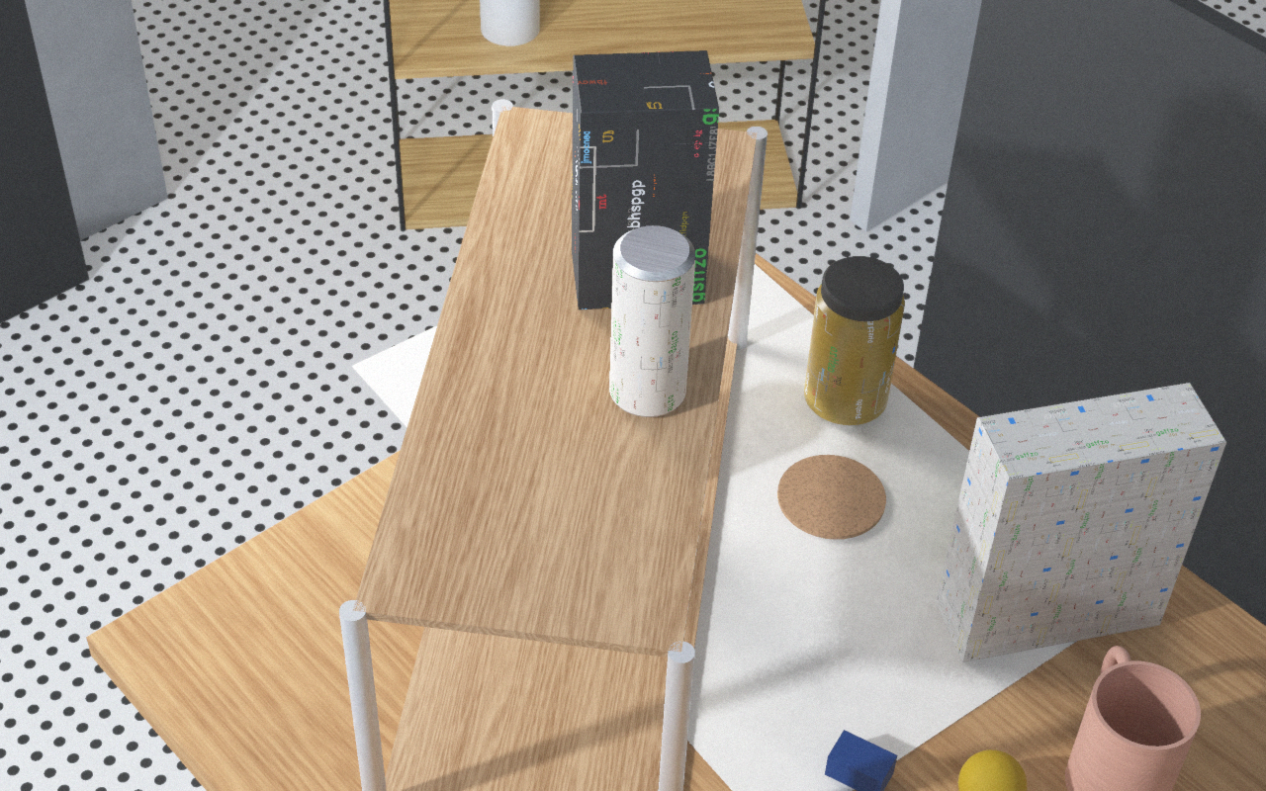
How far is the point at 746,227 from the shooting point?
1619mm

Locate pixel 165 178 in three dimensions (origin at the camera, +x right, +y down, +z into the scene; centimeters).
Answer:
(-78.2, -36.3, 326.3)

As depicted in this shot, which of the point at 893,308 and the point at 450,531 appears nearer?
the point at 450,531

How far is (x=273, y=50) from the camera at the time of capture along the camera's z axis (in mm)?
3519

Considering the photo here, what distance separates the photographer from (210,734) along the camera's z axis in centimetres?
142.7

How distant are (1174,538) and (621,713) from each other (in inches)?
16.85

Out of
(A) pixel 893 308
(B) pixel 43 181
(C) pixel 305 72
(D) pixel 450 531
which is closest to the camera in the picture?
(D) pixel 450 531

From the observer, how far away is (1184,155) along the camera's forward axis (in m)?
1.787

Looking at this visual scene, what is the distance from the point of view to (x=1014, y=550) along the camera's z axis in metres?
1.400

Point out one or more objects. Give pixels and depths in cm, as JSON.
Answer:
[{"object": "block", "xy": [859, 763], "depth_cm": 139.5}, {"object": "can", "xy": [651, 320], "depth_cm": 126.5}]

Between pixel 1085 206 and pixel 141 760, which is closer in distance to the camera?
pixel 1085 206

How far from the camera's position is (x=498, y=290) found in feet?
4.660

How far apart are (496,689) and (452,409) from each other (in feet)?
0.788

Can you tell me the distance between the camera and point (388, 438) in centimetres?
286.6

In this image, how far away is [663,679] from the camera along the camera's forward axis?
4.796ft

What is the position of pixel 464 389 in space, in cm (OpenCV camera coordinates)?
(-11.7, -0.4, 135.0)

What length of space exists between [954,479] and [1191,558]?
1.758 ft

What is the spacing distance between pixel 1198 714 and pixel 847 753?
24.5 cm
